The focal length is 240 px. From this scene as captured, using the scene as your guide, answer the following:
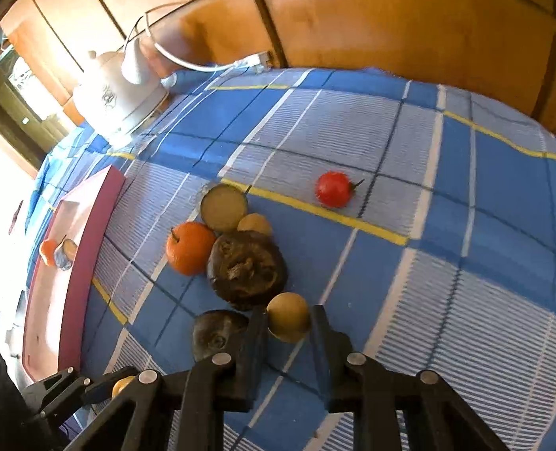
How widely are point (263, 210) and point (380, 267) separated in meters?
0.10

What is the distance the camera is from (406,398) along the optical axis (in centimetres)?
5.5

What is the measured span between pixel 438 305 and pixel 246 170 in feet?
0.61

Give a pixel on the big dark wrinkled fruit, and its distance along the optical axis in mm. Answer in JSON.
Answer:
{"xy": [248, 270], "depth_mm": 134}

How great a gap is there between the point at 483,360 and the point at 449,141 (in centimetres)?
17.9

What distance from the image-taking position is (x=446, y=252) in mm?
130

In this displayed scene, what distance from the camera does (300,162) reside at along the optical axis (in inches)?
7.93

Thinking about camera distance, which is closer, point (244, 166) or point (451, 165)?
point (451, 165)

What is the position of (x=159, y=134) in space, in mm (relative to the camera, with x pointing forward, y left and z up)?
(311, 174, 138)

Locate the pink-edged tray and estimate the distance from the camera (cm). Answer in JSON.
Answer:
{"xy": [95, 224], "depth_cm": 22.7}

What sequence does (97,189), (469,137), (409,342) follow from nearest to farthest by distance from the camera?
(409,342), (469,137), (97,189)

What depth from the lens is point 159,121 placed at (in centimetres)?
34.5

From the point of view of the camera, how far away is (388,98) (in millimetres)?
212

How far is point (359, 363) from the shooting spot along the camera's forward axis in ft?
0.23

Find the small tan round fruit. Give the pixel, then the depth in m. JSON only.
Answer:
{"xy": [288, 317], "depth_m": 0.111}

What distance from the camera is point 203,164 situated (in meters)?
0.24

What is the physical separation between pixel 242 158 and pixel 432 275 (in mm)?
188

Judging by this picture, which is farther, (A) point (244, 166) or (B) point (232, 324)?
(A) point (244, 166)

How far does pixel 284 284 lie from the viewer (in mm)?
145

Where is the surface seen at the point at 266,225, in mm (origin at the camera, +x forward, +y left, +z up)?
(164, 8, 0)

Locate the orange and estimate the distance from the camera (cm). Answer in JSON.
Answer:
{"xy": [188, 248], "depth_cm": 15.3}
